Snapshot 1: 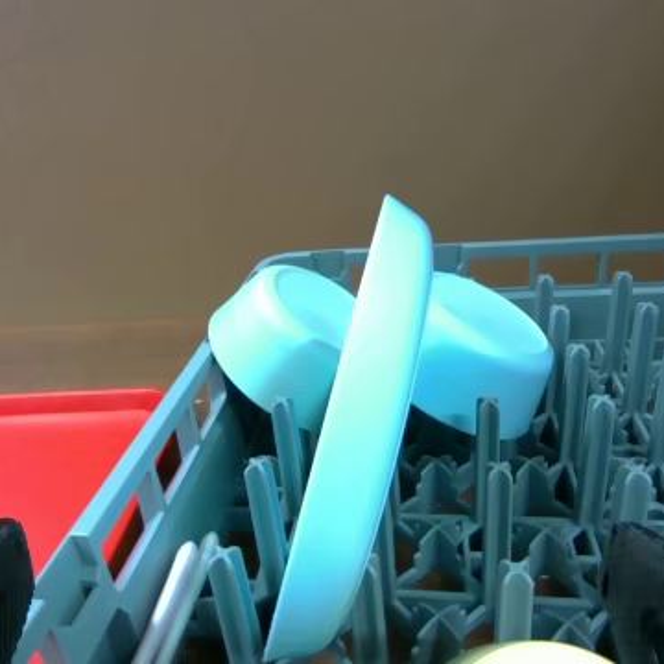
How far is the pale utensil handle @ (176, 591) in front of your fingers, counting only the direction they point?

~12.3 cm

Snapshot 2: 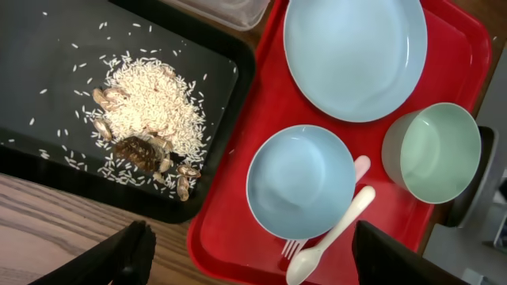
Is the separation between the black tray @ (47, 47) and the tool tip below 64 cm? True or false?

True

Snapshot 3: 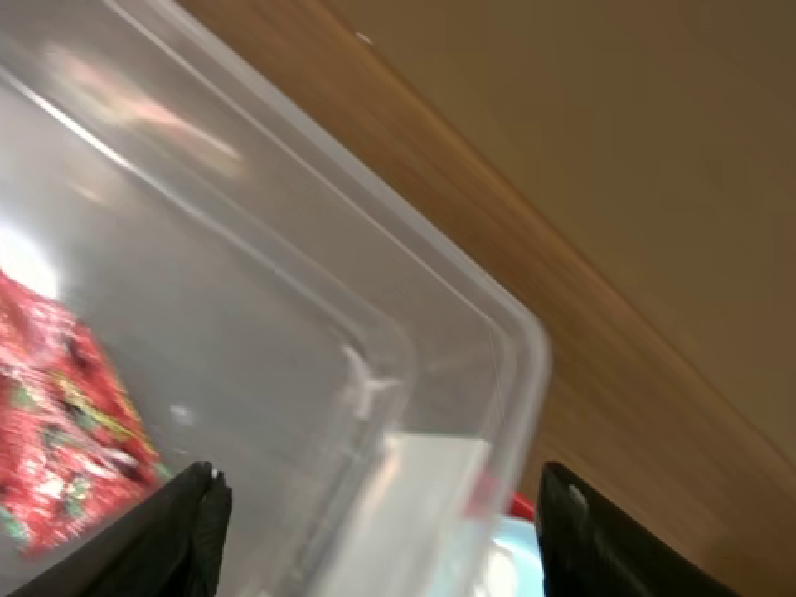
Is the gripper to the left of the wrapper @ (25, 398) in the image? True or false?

False

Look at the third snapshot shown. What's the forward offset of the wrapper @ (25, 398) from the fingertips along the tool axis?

~10.2 cm

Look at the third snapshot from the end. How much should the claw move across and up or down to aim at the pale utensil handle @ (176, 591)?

6.4 cm to the left and 14.7 cm down

